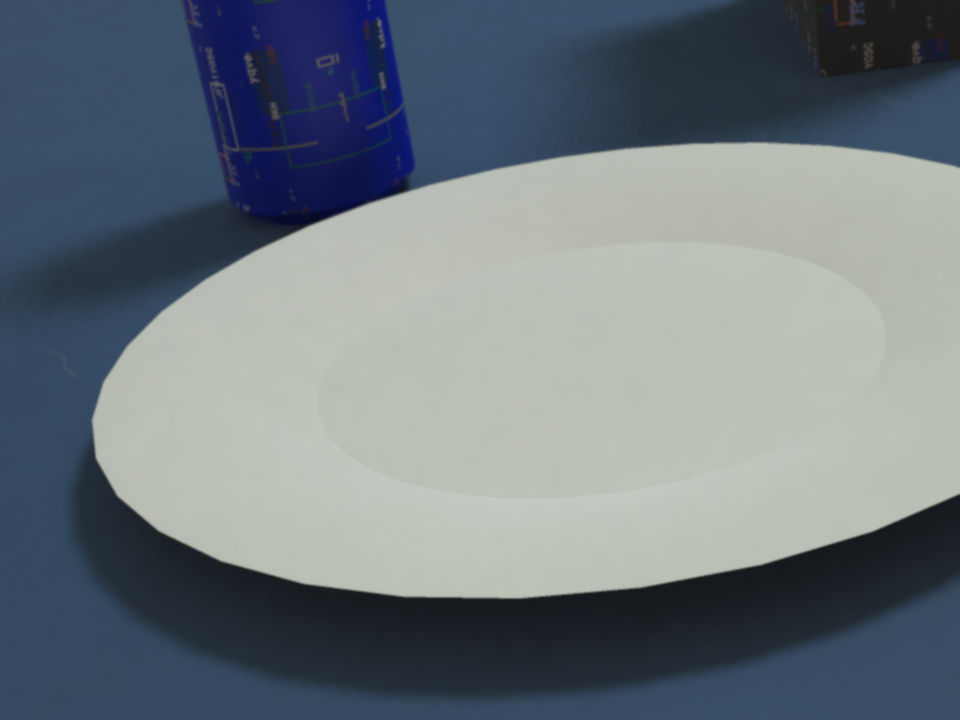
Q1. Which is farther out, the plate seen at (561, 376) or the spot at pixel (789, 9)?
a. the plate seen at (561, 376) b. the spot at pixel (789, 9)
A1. b

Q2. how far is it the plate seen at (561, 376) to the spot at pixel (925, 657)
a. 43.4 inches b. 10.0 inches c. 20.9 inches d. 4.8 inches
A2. d

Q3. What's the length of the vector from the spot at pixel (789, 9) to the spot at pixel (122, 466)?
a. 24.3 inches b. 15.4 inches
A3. b

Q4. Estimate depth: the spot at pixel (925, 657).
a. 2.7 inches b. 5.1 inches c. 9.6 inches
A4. c

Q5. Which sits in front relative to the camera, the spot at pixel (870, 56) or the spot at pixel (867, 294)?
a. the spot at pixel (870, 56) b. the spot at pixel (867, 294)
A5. b

